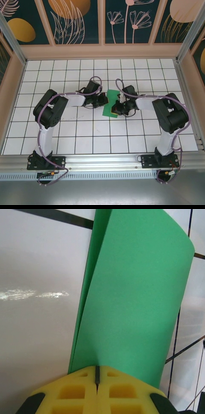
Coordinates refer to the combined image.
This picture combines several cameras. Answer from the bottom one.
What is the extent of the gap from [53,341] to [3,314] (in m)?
0.024

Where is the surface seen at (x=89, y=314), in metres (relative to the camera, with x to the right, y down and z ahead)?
(-0.007, 0.002, 0.085)

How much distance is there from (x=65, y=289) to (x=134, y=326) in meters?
0.058

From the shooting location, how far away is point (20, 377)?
6.5cm

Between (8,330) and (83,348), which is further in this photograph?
(83,348)

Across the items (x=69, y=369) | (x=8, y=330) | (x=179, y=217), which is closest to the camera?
(x=8, y=330)

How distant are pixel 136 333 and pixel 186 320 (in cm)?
9.1

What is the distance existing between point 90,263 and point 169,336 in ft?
0.353

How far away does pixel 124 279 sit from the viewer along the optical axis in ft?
0.325

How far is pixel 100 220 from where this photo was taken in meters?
0.080

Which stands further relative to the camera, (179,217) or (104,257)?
(179,217)

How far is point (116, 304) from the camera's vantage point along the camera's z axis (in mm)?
98

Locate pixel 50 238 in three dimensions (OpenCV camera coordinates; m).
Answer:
(-0.020, -0.028, 0.065)

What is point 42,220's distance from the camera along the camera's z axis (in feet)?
0.201

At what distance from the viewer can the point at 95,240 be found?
0.080 metres

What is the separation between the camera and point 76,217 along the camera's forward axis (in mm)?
71

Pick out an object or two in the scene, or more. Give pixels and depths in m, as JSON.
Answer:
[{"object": "sheet", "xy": [134, 294], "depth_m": 0.107}]

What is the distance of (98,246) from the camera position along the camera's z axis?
0.269 feet
